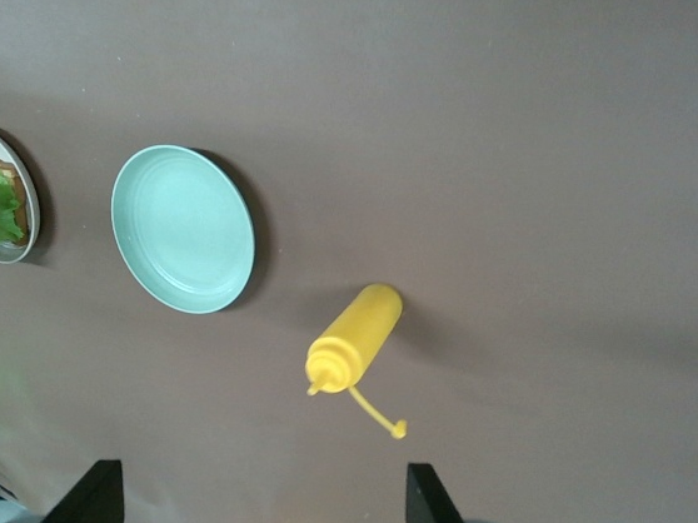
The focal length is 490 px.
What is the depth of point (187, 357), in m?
0.665
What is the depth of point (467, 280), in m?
0.461
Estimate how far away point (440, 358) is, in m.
0.504
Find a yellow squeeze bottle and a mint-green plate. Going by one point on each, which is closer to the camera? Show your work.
Yellow squeeze bottle: at (345, 348), depth ≈ 37.4 cm
Mint-green plate: at (182, 225), depth ≈ 57.4 cm
Compare the depths: 37.4 < 57.4
Closer to the camera: yellow squeeze bottle
